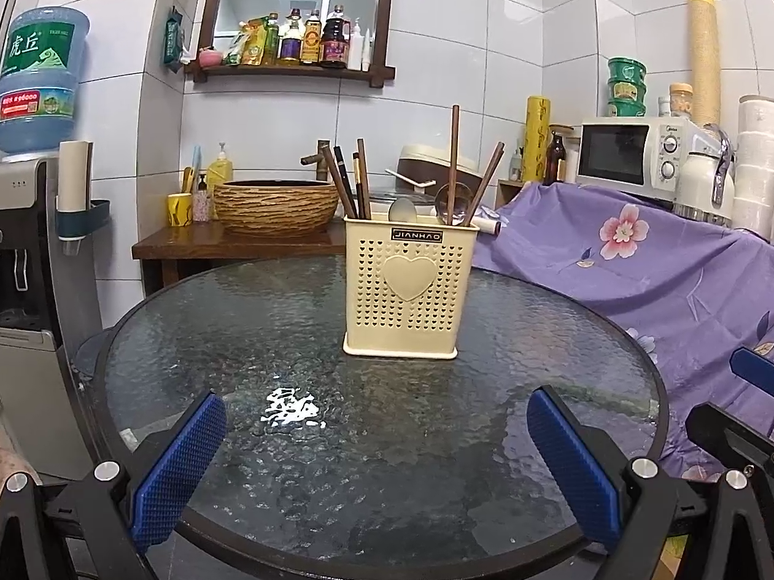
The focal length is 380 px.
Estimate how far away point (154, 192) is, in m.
1.010
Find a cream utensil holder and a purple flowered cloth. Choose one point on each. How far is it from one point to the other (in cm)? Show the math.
Cream utensil holder: at (407, 272), depth ≈ 40.0 cm
Purple flowered cloth: at (693, 292), depth ≈ 60.0 cm
Difference in the image plane ≈ 65.0 cm
Depth difference = 60.0 - 40.0 = 20.0 cm
Distance = √(difference in the image plane² + depth difference²) = √(65.0² + 20.0²) = 68.0 cm
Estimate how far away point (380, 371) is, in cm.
40.4
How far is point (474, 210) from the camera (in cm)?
42.3
